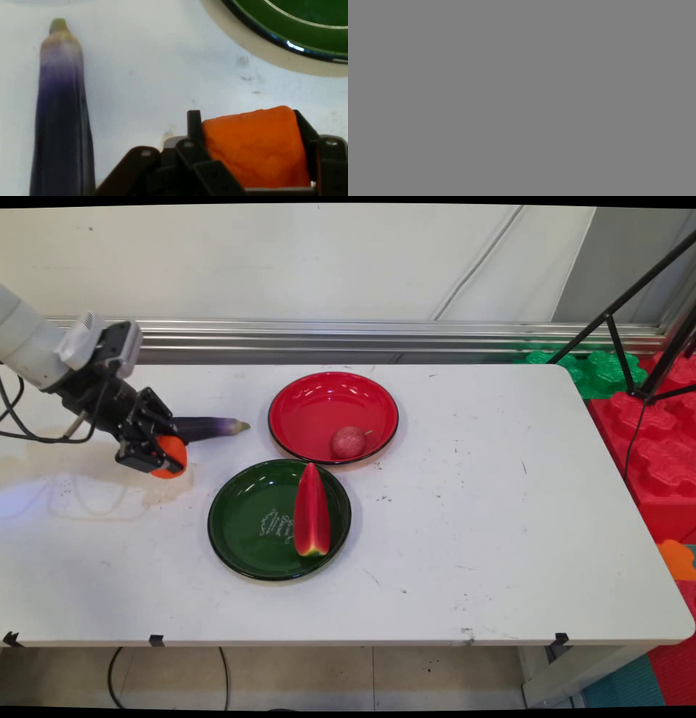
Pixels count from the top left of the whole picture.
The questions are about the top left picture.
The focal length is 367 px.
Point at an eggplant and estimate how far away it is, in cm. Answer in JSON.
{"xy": [61, 120], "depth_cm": 26.6}
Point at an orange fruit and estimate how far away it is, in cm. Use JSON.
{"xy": [255, 148], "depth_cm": 15.0}
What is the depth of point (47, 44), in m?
0.286
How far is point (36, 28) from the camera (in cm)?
30.5
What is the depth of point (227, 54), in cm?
29.1
